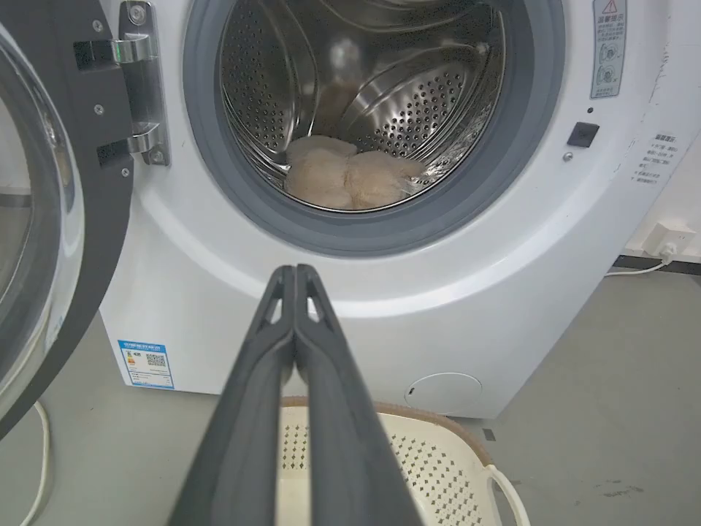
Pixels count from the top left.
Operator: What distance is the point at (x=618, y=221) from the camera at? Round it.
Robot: 39 cm.
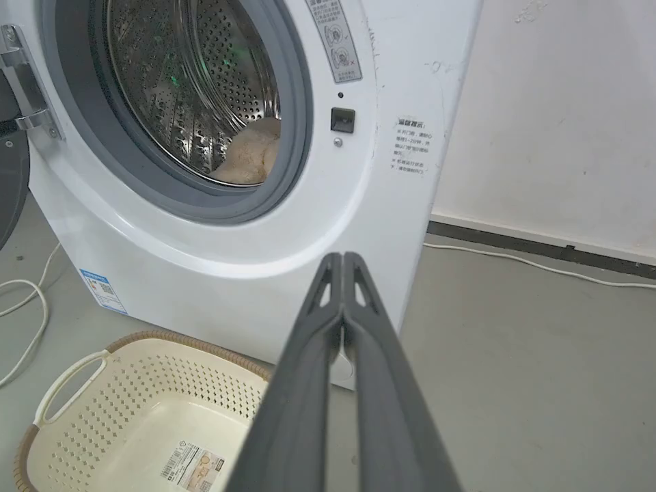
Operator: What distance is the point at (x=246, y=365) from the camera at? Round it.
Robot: 48 cm.
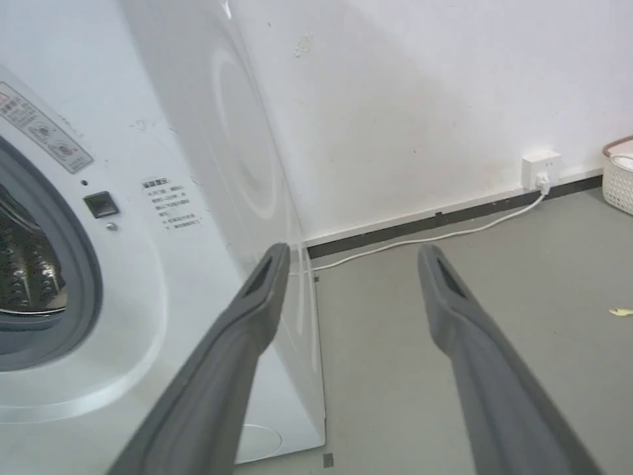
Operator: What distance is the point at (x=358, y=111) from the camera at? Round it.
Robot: 77 cm.
